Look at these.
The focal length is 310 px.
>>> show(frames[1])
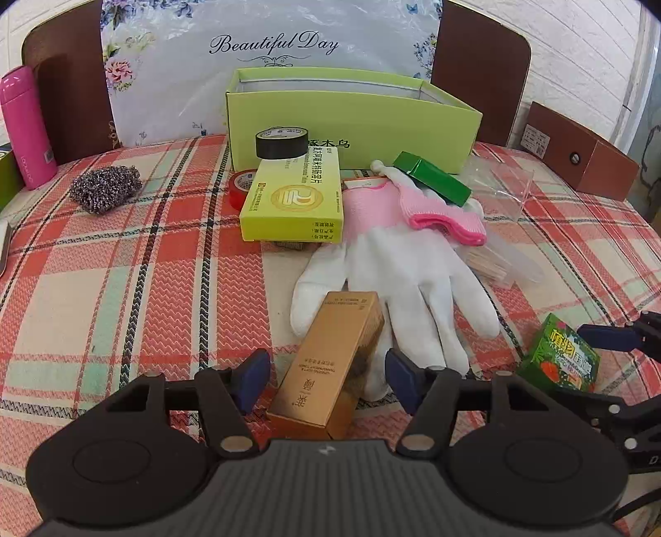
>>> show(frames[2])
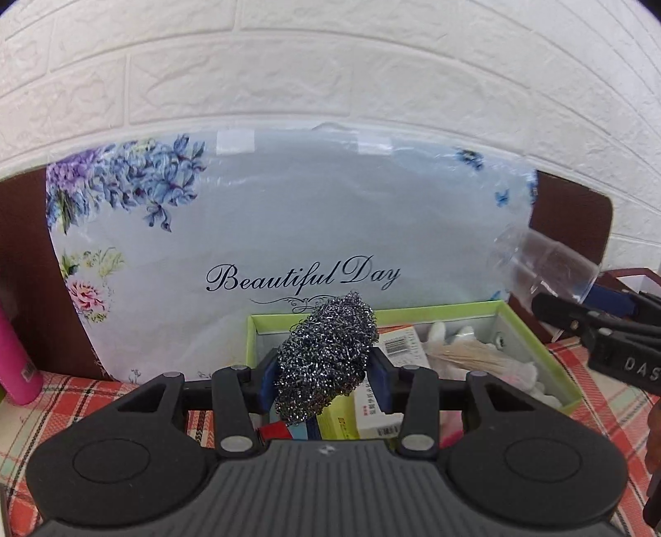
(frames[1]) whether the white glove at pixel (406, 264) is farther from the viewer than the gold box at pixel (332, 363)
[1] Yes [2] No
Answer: 1
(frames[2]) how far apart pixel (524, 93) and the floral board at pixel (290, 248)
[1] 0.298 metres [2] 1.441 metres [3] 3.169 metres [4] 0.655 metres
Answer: 1
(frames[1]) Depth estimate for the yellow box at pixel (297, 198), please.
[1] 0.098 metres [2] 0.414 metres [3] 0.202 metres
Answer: 3
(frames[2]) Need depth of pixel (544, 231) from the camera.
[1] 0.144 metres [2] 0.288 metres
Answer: 2
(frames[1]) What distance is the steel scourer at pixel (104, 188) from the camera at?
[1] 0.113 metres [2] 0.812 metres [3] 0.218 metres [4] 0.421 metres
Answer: 3
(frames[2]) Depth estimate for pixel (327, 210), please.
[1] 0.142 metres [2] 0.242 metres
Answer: 2
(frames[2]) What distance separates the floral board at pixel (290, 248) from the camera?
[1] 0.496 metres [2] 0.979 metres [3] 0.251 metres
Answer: 3
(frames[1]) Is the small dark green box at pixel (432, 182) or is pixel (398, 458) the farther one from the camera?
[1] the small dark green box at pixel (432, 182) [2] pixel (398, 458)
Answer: 1
